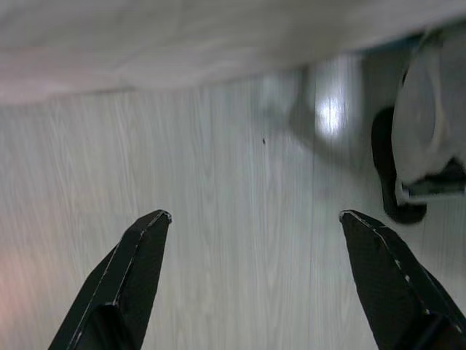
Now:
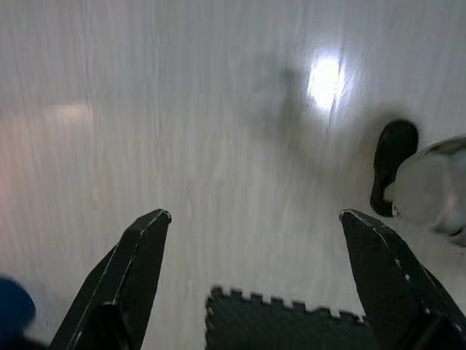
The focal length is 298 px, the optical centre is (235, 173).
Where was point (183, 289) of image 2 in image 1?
out of view
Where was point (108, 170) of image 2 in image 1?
hidden
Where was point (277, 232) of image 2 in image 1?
out of view
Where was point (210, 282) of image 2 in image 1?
out of view
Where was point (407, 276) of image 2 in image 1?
on the gripper
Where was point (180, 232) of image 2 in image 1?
out of view
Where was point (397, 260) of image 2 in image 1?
on the gripper
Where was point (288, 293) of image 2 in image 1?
out of view
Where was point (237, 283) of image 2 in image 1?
out of view
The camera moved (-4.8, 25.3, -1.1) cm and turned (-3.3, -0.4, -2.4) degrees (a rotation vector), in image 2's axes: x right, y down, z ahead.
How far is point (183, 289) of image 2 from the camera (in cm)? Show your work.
Match in image 1: out of view, so can't triangulate
Depth by eye ≈ 79.7 cm
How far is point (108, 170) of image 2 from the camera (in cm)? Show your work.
Match in image 1: hidden, so can't triangulate
Depth by eye ≈ 75.9 cm
